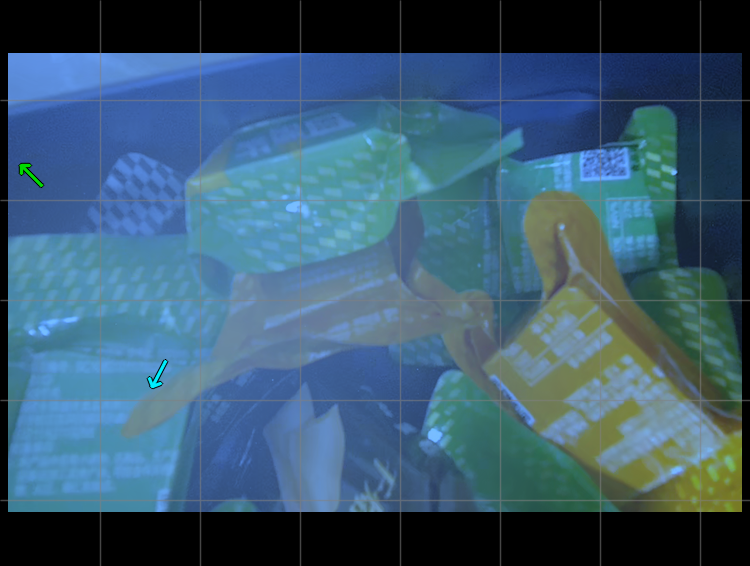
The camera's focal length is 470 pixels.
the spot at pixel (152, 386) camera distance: 11.1cm.
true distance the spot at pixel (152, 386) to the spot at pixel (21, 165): 5.9cm.
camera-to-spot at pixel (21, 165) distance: 11.9cm.
